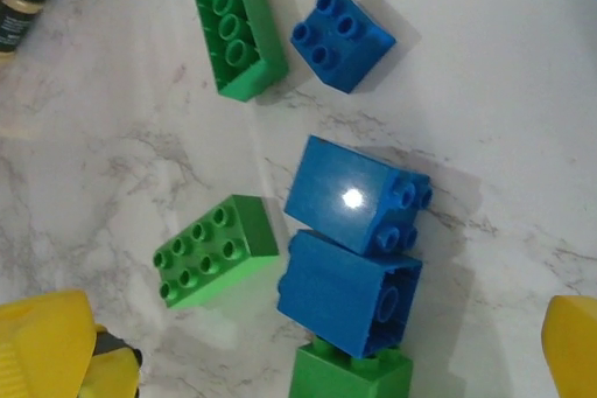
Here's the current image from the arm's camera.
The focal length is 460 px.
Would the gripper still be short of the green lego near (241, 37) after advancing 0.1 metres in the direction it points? Yes
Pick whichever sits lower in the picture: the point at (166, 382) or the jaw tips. The point at (166, 382)
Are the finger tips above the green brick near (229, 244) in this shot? No
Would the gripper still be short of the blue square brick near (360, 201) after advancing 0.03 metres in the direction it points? Yes
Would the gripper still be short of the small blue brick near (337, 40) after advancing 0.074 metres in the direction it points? Yes
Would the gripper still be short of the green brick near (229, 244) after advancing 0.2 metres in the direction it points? No
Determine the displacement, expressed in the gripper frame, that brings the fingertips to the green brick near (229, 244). Left 0.040 metres, down 0.056 metres, forward 0.097 metres
